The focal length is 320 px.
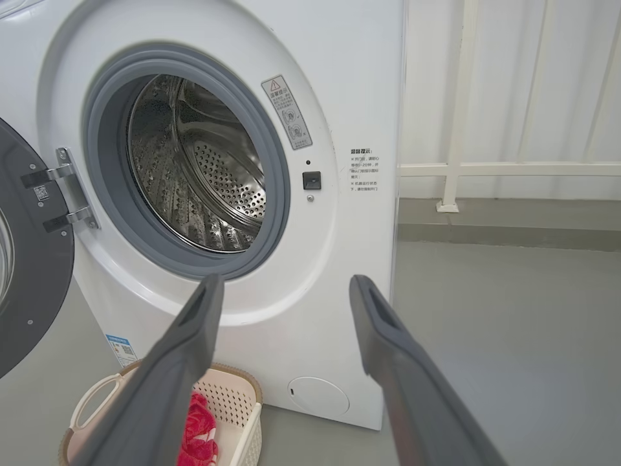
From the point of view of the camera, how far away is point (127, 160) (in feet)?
1.60

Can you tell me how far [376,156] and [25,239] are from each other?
483 millimetres

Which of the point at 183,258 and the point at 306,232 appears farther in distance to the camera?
the point at 183,258

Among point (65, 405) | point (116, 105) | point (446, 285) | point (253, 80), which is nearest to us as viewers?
point (253, 80)

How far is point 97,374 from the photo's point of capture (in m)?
0.69

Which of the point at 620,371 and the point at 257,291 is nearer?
the point at 257,291

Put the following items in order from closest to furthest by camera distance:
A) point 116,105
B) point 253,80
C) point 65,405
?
1. point 253,80
2. point 116,105
3. point 65,405

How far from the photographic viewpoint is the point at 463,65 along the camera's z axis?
3.067 ft

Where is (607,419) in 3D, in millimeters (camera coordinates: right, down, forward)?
(498, 313, 561)

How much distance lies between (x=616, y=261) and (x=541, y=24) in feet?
2.25

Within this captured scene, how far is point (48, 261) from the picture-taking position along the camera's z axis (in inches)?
17.26

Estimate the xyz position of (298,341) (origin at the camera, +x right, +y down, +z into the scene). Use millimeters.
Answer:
(-19, 163, 482)

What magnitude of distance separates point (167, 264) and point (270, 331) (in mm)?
199

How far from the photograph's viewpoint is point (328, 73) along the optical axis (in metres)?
0.31

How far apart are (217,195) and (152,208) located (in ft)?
0.75

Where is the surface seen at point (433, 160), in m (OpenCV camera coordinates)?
(0.405, -0.241, 1.103)

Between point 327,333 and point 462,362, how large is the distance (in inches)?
15.31

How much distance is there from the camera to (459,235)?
107.6cm

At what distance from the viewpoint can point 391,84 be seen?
303 mm

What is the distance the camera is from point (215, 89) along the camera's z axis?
0.35 metres

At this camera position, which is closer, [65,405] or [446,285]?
[65,405]

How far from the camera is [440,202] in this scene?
3.783ft

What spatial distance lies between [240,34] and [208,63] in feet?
0.16
